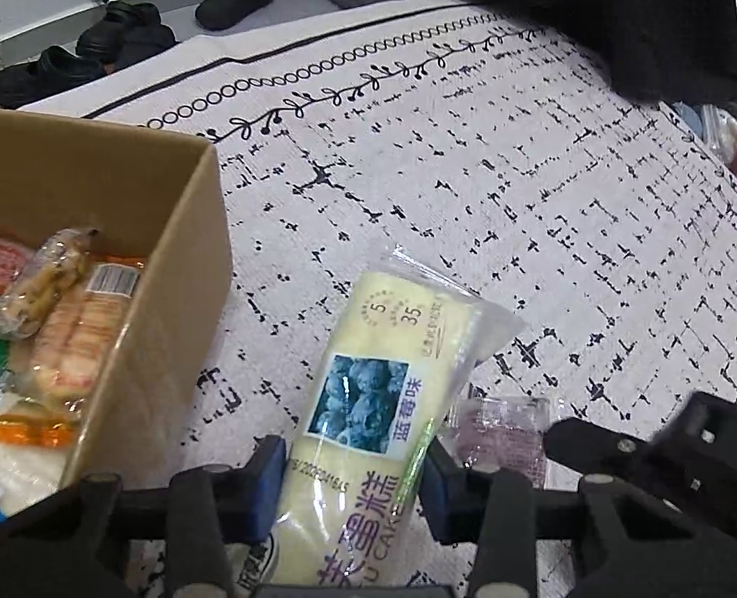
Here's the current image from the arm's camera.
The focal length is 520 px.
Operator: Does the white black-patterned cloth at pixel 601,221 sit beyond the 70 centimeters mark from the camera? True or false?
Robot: False
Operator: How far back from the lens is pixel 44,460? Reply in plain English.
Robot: The estimated depth of pixel 44,460 from the camera is 15.0 centimeters.
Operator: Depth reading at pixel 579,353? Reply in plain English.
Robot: The camera depth at pixel 579,353 is 25.7 centimeters.
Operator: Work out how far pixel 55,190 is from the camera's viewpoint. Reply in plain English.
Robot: Pixel 55,190 lies at roughly 18.2 centimeters from the camera.
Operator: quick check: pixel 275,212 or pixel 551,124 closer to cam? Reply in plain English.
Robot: Comparing how far pixel 275,212 and pixel 551,124 are from the camera, the nearer is pixel 275,212.
